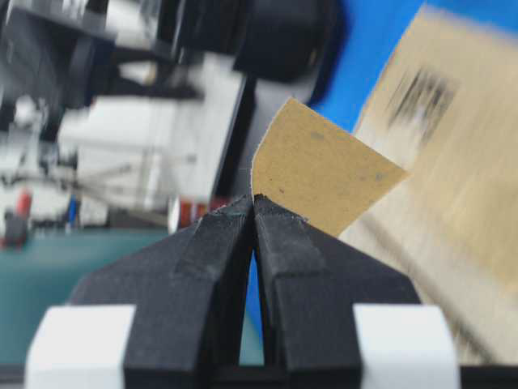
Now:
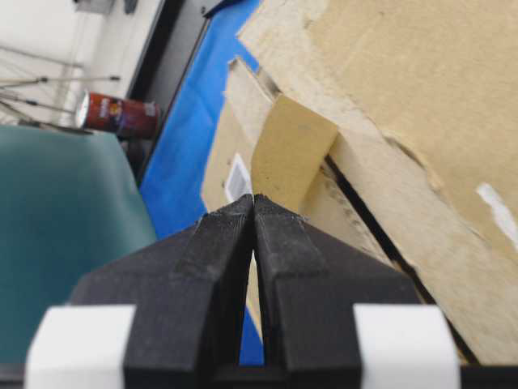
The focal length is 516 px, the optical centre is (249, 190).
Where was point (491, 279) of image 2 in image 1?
out of view
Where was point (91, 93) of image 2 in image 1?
[181, 201]
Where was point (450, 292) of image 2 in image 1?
out of view
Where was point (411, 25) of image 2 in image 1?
[514, 176]
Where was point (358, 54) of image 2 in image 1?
[459, 200]
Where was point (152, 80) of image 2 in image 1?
[235, 177]
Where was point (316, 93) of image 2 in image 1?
[419, 236]
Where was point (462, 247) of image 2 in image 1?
out of view
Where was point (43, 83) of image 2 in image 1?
[127, 170]
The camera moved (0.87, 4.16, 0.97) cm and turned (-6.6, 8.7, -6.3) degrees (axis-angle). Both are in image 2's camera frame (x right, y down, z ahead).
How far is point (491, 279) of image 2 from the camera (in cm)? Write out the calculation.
Same point in image 1: out of view, so can't triangulate
Depth ≈ 14.6 cm
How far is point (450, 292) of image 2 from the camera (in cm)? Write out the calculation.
Same point in image 1: out of view, so can't triangulate
Depth ≈ 15.6 cm
